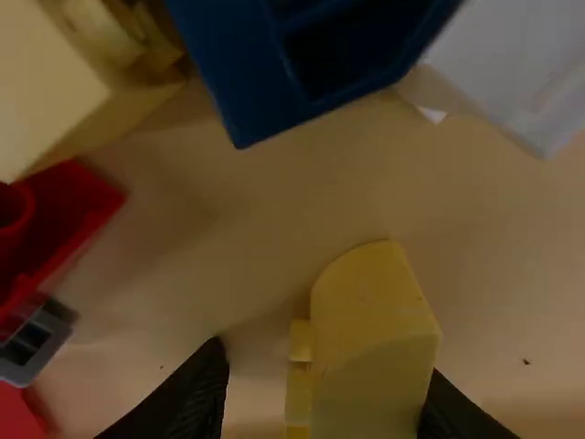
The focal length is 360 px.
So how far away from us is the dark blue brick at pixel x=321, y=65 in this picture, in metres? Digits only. 0.037
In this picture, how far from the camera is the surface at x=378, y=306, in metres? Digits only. 0.065
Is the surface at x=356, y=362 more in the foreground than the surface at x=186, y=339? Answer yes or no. yes
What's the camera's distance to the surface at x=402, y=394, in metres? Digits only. 0.063
